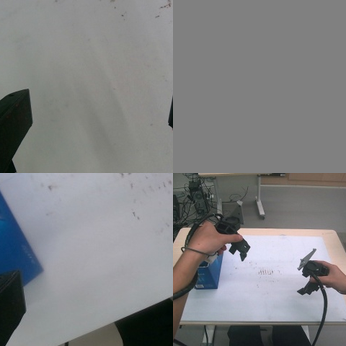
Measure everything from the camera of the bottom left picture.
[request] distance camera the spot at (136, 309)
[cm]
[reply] Around 34.3 centimetres.
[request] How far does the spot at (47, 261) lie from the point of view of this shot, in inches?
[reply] Around 13.1 inches.
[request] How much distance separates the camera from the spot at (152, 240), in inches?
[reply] Around 12.8 inches.
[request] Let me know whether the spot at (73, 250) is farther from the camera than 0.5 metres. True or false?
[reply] False.
